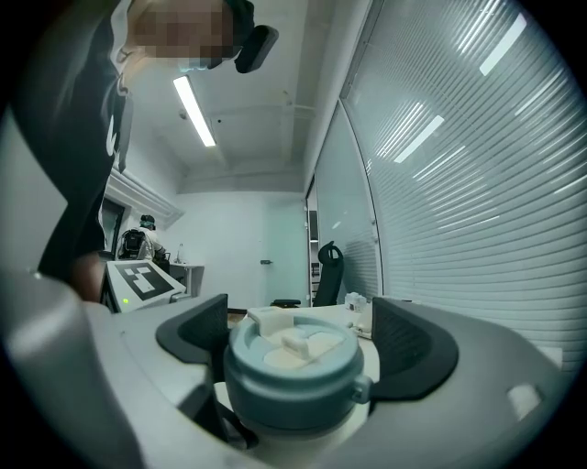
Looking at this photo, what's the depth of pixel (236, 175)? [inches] around 115.9 in
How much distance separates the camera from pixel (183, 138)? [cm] around 205.9 cm
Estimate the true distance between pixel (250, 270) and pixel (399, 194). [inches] around 98.9 in
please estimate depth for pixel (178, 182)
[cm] around 268.8 cm
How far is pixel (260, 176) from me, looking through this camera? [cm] around 297.1 cm
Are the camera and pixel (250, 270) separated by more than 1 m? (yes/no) yes
